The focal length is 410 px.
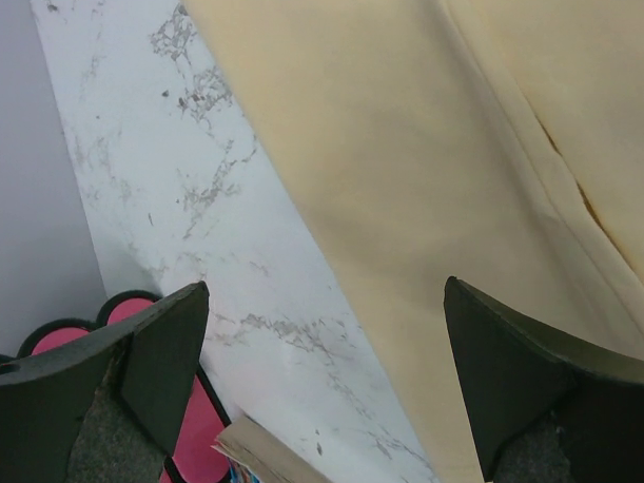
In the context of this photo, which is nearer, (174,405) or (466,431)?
(174,405)

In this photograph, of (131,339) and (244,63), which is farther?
(244,63)

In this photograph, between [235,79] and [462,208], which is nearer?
[462,208]

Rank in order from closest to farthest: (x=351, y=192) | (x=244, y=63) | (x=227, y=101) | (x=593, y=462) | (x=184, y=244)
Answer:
(x=593, y=462) < (x=351, y=192) < (x=244, y=63) < (x=227, y=101) < (x=184, y=244)

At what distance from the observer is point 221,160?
26.0cm

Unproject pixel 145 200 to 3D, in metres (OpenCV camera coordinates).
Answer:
(-0.152, -0.035, 0.358)

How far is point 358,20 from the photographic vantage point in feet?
0.53

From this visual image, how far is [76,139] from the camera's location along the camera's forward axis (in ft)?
1.39

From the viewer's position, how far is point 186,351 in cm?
12.7

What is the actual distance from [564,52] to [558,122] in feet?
0.07

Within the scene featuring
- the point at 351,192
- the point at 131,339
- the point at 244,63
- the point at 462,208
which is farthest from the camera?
the point at 244,63

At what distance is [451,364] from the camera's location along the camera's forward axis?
0.19 metres

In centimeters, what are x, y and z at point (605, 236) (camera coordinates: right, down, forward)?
(9.1, -0.2, 12.9)

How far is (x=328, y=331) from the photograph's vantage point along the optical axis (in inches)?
9.60

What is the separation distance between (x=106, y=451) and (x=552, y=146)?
14.7 centimetres

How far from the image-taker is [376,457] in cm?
25.2

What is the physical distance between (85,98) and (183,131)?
0.16 m

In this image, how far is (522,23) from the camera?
0.12 metres

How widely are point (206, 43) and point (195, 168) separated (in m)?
0.08

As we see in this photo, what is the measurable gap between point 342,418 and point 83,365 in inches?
8.46

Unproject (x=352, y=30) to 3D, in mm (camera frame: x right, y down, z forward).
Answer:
(12, -86, 166)

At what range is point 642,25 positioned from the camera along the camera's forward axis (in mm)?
105

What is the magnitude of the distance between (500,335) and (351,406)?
0.17m
